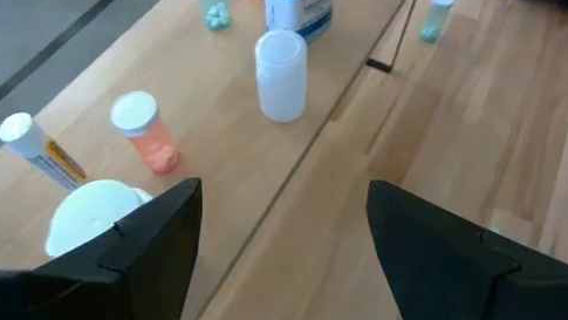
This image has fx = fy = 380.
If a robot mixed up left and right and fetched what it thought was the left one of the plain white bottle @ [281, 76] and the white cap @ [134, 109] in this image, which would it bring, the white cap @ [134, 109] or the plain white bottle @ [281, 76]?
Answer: the plain white bottle
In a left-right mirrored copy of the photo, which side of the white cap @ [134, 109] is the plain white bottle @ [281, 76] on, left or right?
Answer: left
